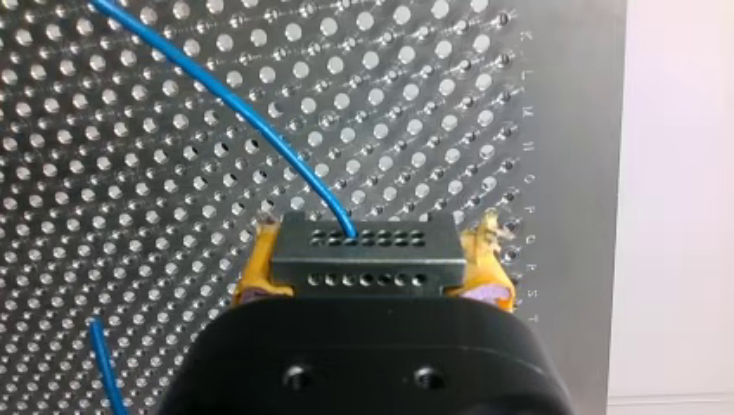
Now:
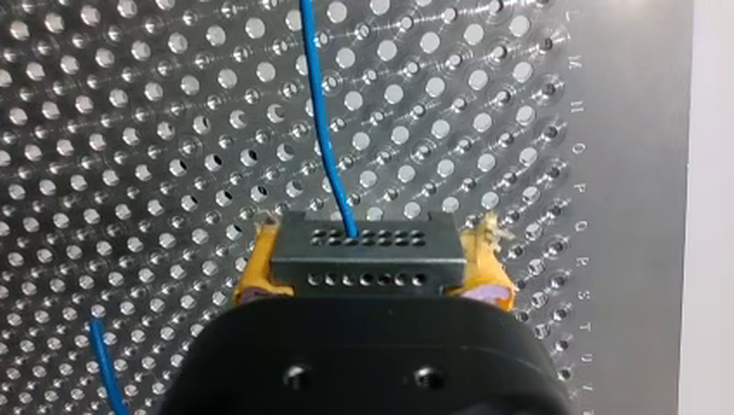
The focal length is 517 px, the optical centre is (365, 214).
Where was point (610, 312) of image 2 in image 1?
[553, 307]
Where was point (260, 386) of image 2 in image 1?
on the gripper
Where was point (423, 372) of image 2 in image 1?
on the gripper
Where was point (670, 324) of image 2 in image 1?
[602, 318]
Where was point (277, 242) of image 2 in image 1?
on the gripper
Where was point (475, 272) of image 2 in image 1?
on the gripper
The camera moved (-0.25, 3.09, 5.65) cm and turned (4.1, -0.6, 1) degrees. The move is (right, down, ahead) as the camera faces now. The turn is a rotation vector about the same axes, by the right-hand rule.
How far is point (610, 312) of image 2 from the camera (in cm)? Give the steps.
Same point in image 1: (553, 307)
Lens distortion: small
With the camera's turn undone = (553, 307) rotated by (-4.1, 0.6, -1) degrees = (564, 343)
Parallax in x = 564 - 610 = -46 px
Pixels from centre = 564 - 365 = 199 px
Depth = (focal length * move right - pixels from centre * move ahead) / parallax = (517 * (-0.25) - 199 * 5.65) / (-46) = (-129.25 - 1124.35) / (-46) = -1253.6 / (-46) = 27.3 cm
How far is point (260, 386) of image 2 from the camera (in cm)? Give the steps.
Same point in image 1: it moves with the camera, so can't triangulate
Estimated depth ~ 7.1 cm
